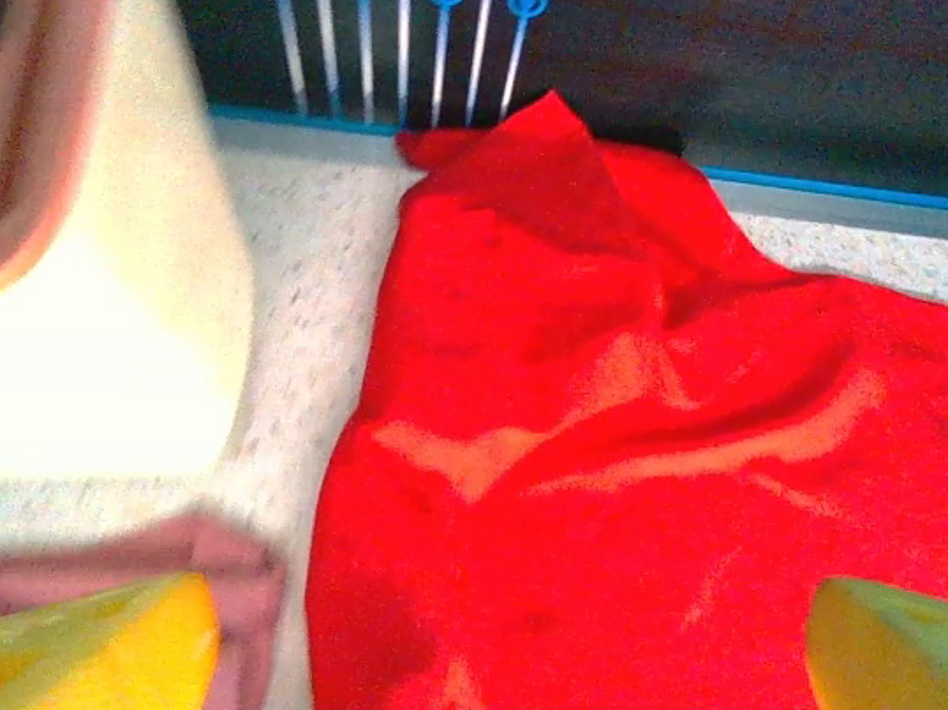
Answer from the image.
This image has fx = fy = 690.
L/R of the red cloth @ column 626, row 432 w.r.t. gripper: Right
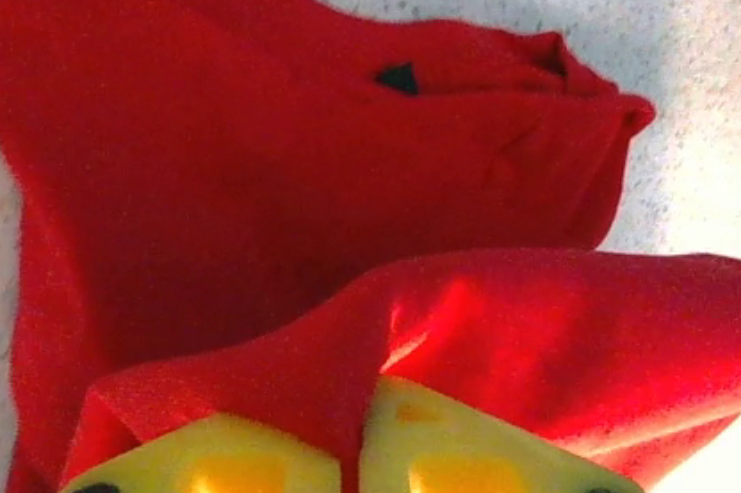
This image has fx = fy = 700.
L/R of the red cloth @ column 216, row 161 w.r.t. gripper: Left
